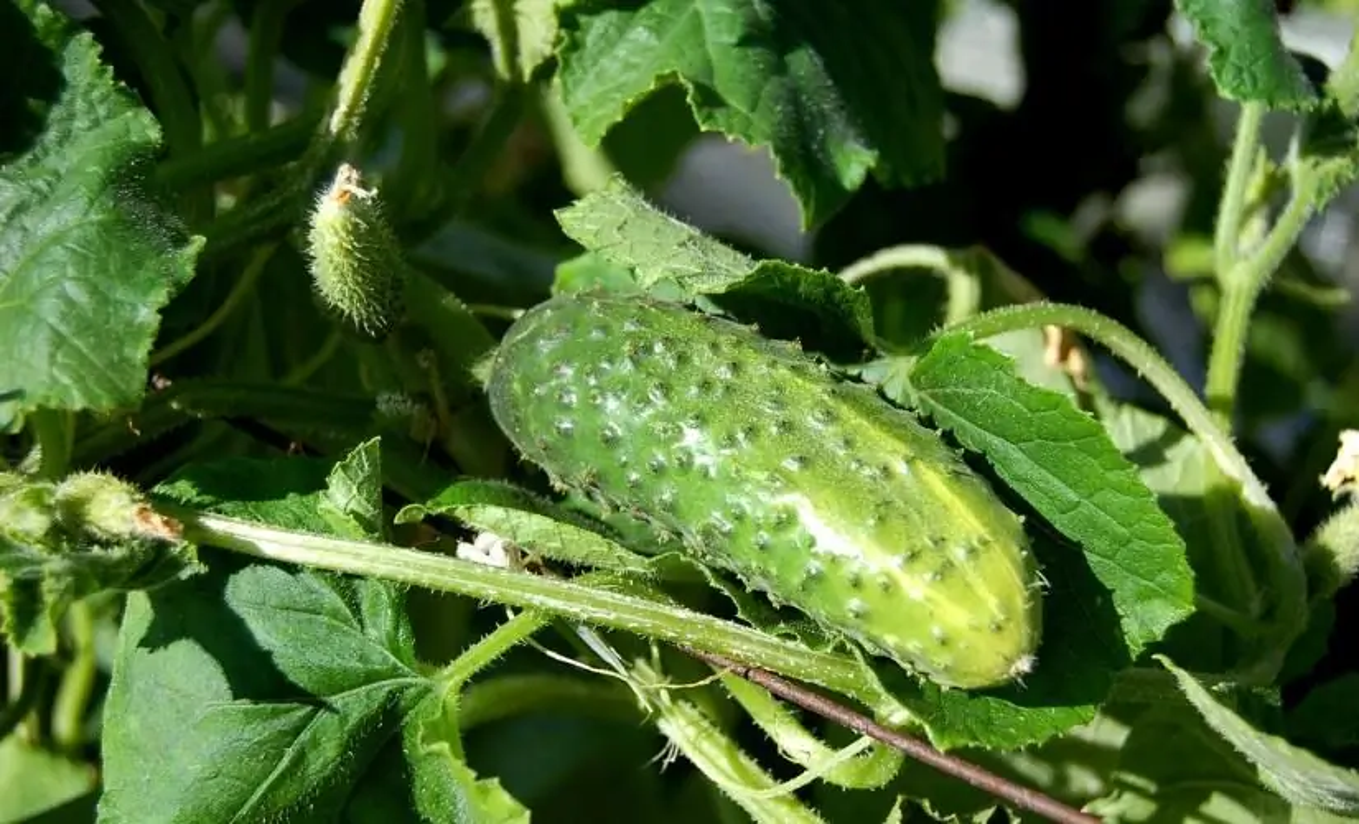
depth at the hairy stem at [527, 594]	36.8 cm.
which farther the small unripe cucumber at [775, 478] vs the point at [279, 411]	The point at [279, 411].
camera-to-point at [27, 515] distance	34.0 cm.
